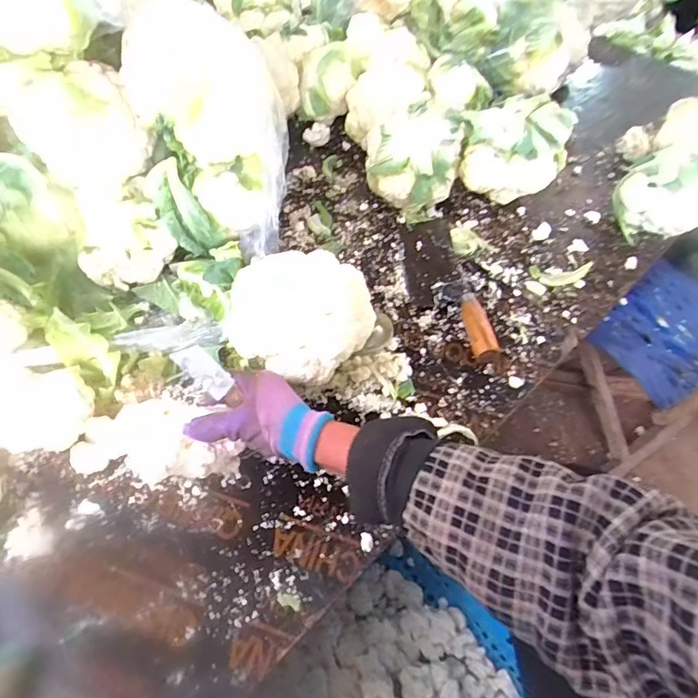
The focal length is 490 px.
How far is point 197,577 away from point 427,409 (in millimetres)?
304

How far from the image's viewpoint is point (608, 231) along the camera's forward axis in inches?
34.39

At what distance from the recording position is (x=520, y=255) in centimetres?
80.0

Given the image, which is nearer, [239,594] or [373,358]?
[239,594]

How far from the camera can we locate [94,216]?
2.080ft

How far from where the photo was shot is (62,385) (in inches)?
21.83

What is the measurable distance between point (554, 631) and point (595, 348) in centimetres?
63.2

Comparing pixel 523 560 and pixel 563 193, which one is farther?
pixel 563 193

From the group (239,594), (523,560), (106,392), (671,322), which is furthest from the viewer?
(671,322)

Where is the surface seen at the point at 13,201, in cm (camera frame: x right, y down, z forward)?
(-42.3, -18.6, 61.2)

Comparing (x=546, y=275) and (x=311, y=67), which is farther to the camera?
(x=311, y=67)

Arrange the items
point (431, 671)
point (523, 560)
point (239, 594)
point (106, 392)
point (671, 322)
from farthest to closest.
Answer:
1. point (671, 322)
2. point (431, 671)
3. point (106, 392)
4. point (239, 594)
5. point (523, 560)

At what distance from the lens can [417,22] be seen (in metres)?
0.986

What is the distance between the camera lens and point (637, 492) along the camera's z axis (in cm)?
34.0

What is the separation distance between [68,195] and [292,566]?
0.543m

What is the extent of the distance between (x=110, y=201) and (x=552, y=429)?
3.108 feet

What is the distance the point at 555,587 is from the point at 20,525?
1.625 feet

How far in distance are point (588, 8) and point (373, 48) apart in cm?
68.8

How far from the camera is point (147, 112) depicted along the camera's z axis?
0.571 metres

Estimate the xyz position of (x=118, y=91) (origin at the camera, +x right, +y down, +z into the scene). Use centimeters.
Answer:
(-28.3, -31.5, 59.5)

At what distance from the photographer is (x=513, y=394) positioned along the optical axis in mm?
612

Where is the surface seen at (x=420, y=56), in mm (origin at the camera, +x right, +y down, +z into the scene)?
(142, -581, 966)

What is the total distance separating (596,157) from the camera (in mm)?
1073
